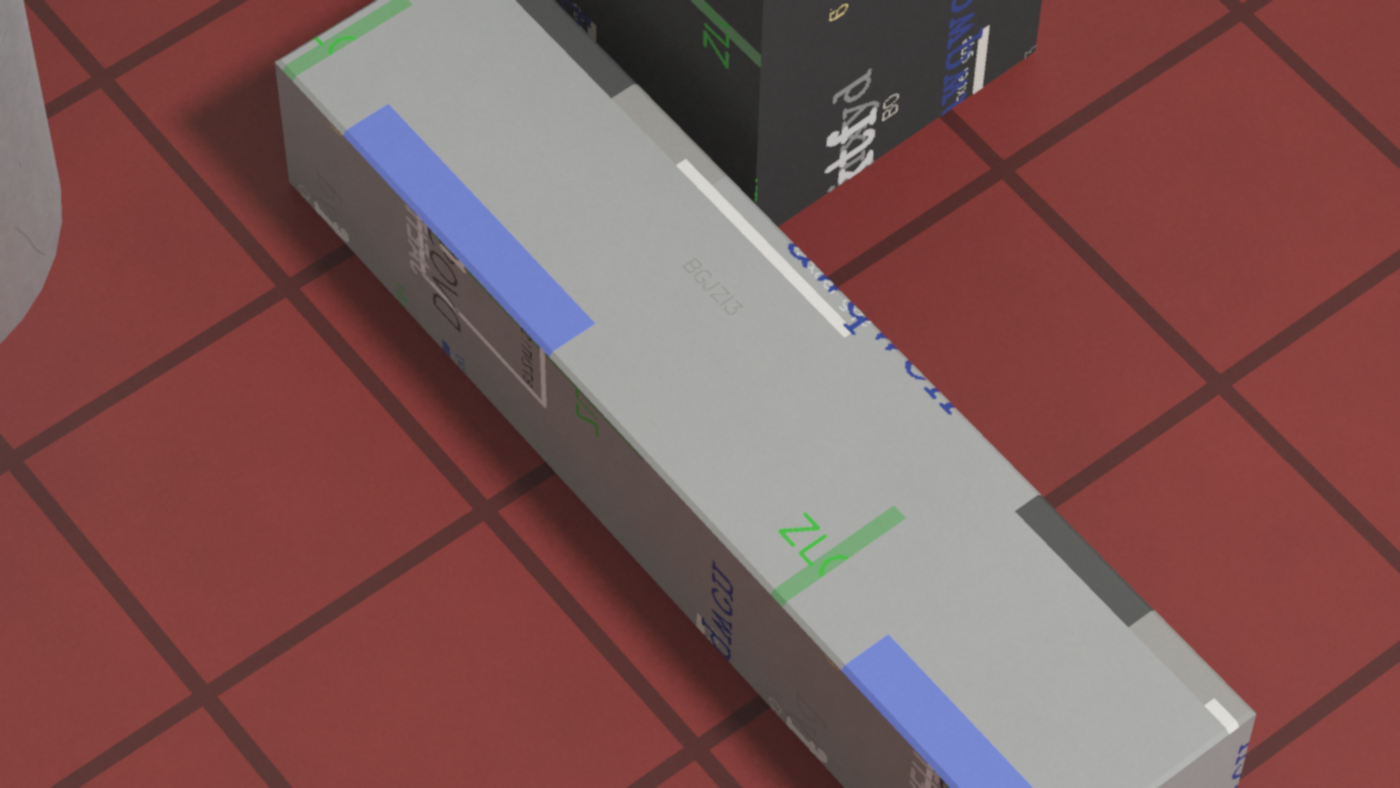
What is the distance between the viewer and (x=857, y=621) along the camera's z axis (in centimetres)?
64.6

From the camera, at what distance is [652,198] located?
2.255ft

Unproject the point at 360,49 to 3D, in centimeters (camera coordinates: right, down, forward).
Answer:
(-5.6, -5.7, 70.3)

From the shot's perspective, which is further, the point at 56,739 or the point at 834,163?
the point at 834,163

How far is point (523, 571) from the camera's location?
69.1cm

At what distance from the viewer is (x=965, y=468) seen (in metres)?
0.661

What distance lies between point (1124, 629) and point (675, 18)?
5.16 inches

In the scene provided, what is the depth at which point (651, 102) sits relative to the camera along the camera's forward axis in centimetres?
69.8

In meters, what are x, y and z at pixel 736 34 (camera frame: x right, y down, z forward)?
(0.006, -0.058, 0.684)

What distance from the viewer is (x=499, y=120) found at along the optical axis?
695mm

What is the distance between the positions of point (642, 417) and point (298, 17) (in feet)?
0.419

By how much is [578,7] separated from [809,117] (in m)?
0.050

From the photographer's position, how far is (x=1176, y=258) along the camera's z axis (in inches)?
28.58

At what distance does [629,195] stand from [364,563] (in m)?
0.074

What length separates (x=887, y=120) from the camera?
0.727m

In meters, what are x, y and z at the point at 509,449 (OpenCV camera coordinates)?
(-0.032, 0.009, 0.704)

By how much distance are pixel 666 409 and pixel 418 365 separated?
0.207ft

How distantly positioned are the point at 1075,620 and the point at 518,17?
0.474ft

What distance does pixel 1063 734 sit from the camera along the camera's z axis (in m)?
0.636

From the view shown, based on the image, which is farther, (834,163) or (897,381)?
(834,163)
